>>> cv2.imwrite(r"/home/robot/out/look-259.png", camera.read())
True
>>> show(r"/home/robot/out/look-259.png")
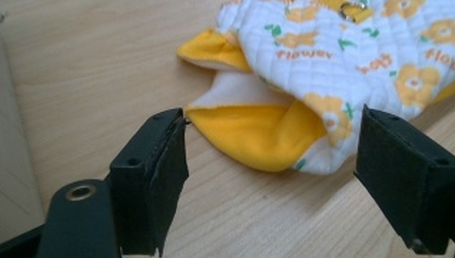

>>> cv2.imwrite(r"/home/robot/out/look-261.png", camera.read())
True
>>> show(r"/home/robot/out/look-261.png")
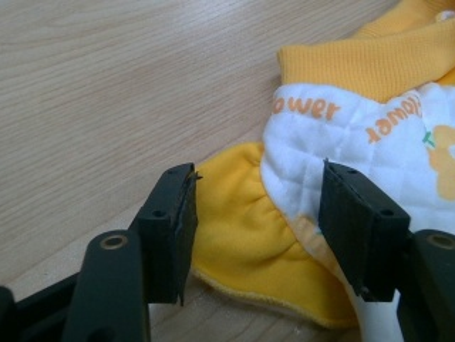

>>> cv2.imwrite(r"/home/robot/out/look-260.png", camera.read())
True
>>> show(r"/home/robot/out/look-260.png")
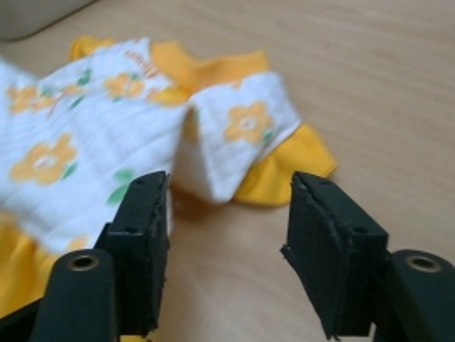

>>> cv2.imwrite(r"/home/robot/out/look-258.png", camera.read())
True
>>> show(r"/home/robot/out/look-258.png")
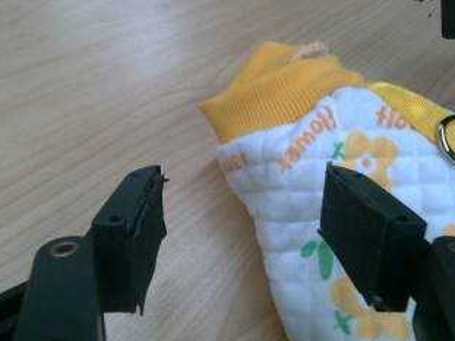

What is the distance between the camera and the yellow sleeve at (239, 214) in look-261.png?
The camera is 95 mm from the yellow sleeve at (239, 214) in look-261.png.

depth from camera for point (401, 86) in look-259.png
167 mm, roughly.

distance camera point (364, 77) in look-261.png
That's 109 mm.

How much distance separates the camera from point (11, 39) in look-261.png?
It's about 144 mm away.

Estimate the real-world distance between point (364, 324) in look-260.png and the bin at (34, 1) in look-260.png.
About 407 mm.

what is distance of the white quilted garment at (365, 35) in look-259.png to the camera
Around 204 mm.

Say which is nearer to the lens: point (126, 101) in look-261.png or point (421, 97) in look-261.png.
Point (421, 97) in look-261.png, it seems.

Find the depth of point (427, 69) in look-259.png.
That's 169 mm.

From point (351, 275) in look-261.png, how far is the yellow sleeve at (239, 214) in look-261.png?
Somewhere around 36 mm.

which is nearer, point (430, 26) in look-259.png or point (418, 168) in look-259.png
point (418, 168) in look-259.png

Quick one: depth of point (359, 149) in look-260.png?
Maybe 231 mm.

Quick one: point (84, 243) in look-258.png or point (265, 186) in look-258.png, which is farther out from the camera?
The more distant is point (265, 186) in look-258.png.

